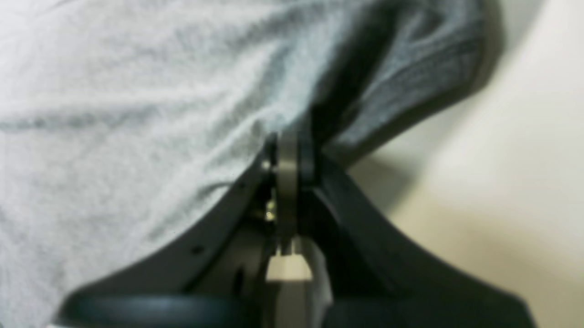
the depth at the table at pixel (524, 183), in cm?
10.1 cm

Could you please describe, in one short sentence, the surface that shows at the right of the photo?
It is a plain, pale cream or beige surface.

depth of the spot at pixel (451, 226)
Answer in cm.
10.9 cm

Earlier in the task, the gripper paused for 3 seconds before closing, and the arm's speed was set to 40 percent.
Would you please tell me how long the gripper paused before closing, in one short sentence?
The gripper paused for 3 seconds before closing.

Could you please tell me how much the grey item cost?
Can't tell from the photo.

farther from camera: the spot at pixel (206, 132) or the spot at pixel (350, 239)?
the spot at pixel (206, 132)

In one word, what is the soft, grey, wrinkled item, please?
Fabric

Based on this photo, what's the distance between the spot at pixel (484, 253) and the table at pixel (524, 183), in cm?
3.3 cm

